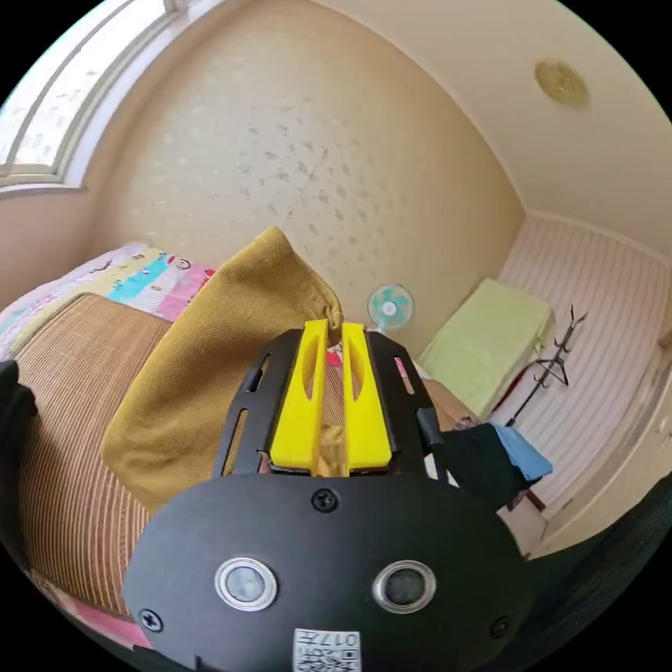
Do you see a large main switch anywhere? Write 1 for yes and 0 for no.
0
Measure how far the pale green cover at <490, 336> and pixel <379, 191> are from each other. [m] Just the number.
1.70
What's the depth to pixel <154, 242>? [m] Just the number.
1.04
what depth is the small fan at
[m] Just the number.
1.57
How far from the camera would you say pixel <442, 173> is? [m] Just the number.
1.49
